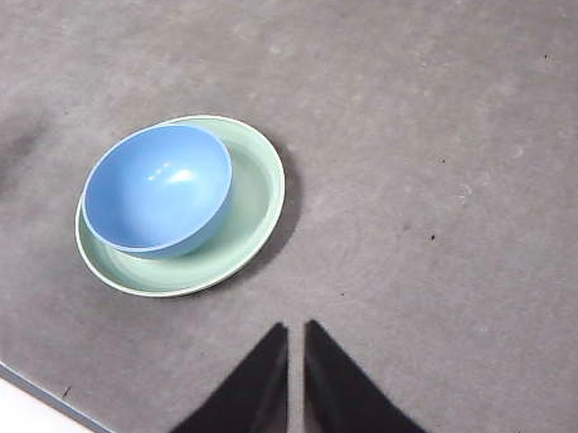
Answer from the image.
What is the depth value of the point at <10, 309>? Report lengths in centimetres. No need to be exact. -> 52 centimetres
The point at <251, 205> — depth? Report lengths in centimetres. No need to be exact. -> 52 centimetres
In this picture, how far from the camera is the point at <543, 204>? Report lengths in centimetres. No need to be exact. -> 48 centimetres
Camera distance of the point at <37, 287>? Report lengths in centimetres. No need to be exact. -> 53 centimetres
